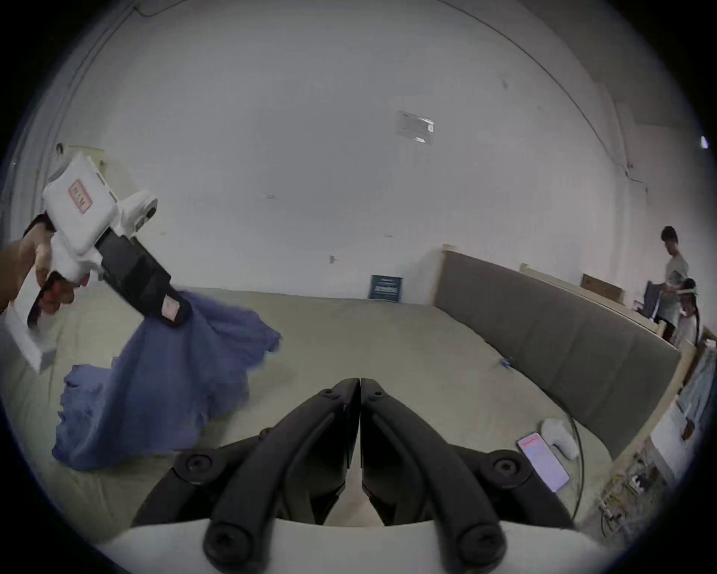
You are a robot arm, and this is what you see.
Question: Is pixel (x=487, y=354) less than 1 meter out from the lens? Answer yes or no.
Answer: Yes.

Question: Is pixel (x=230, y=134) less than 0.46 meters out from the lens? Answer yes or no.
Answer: No.

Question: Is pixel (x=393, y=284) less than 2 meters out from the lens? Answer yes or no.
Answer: Yes.

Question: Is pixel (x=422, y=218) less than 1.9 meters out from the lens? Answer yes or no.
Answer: Yes.

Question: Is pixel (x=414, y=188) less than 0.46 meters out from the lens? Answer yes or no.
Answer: No.

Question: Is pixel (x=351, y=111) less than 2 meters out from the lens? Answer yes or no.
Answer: Yes.

